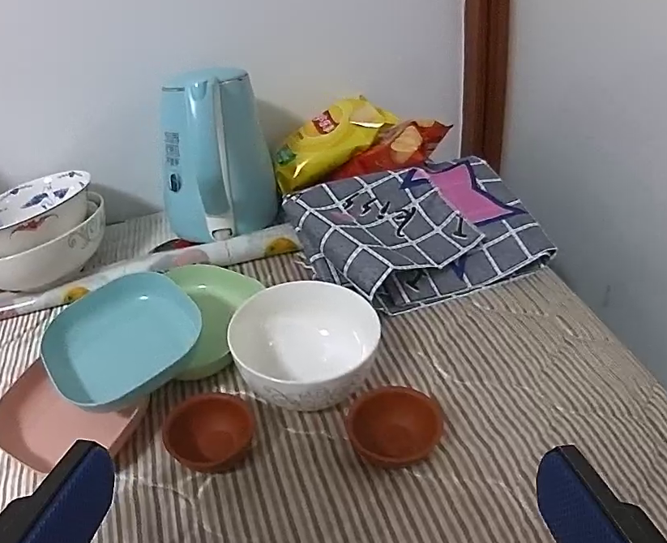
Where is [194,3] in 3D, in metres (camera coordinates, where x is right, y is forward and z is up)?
(-0.183, 0.580, 0.360)

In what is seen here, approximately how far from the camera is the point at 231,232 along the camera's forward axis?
22.86 inches

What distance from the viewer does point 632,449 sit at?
0.340 metres

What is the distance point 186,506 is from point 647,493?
354 millimetres

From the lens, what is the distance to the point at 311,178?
647 millimetres

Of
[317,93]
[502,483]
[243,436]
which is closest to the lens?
[502,483]

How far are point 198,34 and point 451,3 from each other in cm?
38.5

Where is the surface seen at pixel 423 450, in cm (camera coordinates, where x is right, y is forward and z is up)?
(6.7, 34.7, -13.1)

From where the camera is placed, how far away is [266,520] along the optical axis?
0.313 meters

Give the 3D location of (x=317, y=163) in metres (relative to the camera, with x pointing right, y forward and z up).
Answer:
(-0.021, 0.638, 0.140)

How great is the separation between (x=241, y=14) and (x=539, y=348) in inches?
21.84

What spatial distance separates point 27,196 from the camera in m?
0.602

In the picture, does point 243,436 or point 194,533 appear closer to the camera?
point 194,533

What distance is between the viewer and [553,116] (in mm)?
634

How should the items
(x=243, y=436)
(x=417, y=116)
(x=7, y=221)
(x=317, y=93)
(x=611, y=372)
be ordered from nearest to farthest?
(x=243, y=436) → (x=611, y=372) → (x=7, y=221) → (x=317, y=93) → (x=417, y=116)

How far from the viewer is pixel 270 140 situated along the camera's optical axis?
2.348 feet

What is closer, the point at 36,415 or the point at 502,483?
the point at 502,483

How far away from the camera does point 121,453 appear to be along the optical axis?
361 mm

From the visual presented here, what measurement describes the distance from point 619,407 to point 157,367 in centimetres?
39.9

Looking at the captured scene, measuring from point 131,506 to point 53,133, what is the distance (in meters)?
0.522

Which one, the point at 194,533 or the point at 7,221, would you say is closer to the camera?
the point at 194,533

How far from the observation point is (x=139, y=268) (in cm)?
53.4

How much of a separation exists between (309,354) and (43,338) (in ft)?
0.801
